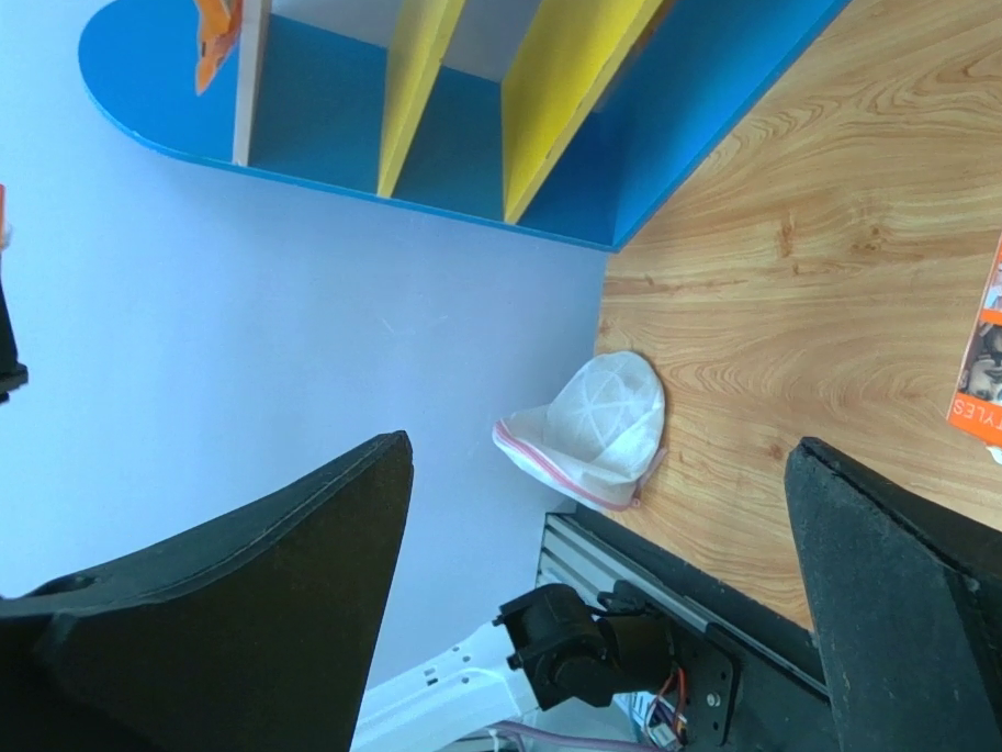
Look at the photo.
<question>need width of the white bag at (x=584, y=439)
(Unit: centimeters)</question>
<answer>14.2 cm</answer>
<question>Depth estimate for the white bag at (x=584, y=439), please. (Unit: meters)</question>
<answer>0.712 m</answer>
